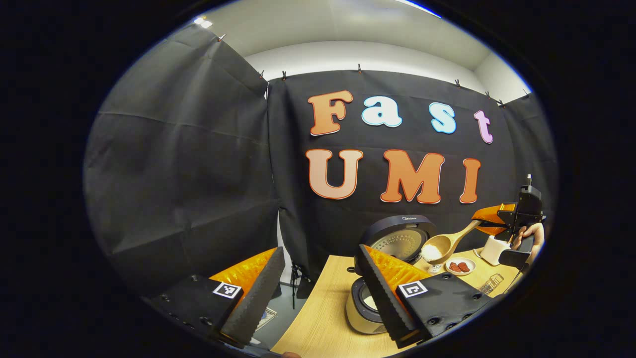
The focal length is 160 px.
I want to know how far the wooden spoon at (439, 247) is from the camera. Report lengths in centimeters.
roughly 25.5 cm
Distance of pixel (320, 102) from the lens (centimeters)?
roughly 89.3 cm
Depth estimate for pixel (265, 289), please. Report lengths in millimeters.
roughly 85 mm
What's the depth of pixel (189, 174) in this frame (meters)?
roughly 0.403 m
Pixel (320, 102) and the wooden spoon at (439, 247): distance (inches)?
roughly 39.9 in
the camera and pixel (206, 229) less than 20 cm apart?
no
